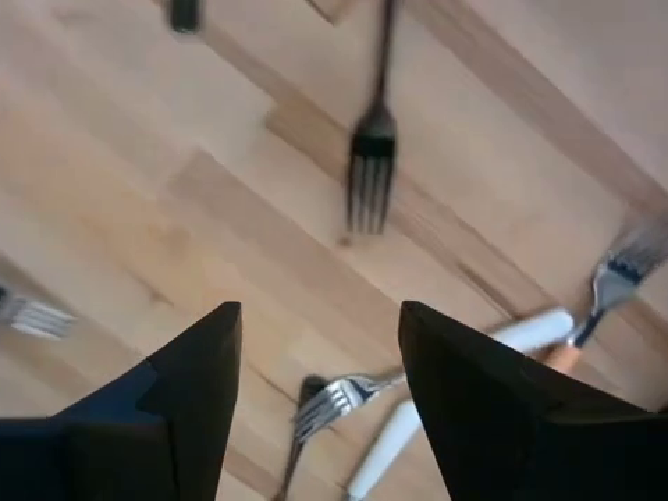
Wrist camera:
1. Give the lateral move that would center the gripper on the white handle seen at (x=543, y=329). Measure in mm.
Seen from the wrist camera, the white handle seen at (x=543, y=329) is offset from the fingertips by 128 millimeters to the right.
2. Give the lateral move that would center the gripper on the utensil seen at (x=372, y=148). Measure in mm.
Seen from the wrist camera, the utensil seen at (x=372, y=148) is offset from the fingertips by 31 millimeters to the right.
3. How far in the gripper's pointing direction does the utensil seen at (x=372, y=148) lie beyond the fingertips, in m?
The forward offset of the utensil seen at (x=372, y=148) from the gripper's fingertips along the approach axis is 0.132 meters.
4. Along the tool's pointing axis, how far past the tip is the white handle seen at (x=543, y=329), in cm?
Along the gripper's pointing direction, the white handle seen at (x=543, y=329) lies ahead of the fingertips by 11.8 centimeters.
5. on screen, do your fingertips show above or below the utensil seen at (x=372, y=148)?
The fingertips appear below the utensil seen at (x=372, y=148) in the picture.
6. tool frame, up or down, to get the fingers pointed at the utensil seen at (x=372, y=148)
For pointing at the utensil seen at (x=372, y=148), the required vertical shift in the gripper's own frame is up.
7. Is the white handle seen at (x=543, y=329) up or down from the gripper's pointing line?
In the gripper's own frame, pointing straight at the white handle seen at (x=543, y=329) requires the gripper to move down.
